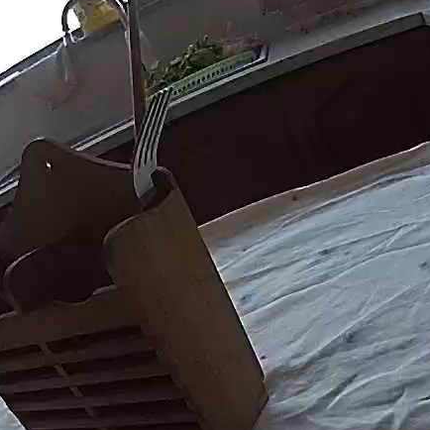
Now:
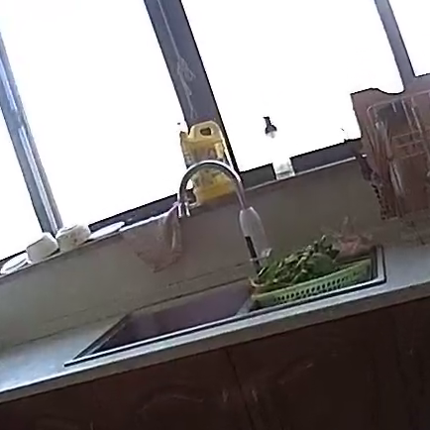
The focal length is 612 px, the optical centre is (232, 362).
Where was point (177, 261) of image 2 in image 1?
[73, 94]
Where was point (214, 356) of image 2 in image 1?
[113, 157]
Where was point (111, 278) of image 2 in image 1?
[13, 125]
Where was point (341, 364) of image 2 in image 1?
[234, 143]
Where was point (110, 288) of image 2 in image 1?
[14, 135]
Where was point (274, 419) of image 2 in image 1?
hidden
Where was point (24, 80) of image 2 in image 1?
out of view
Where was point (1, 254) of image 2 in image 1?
out of view
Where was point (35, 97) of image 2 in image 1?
out of view
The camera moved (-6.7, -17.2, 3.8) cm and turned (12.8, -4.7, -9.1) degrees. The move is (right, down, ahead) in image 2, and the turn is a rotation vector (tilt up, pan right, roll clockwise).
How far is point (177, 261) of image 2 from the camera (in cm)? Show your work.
Same point in image 1: (73, 94)
Lens distortion: too large to triangulate
Depth ≈ 184.4 cm
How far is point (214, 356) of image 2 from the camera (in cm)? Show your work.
Same point in image 1: (113, 157)
Lens distortion: too large to triangulate
Depth ≈ 133.7 cm
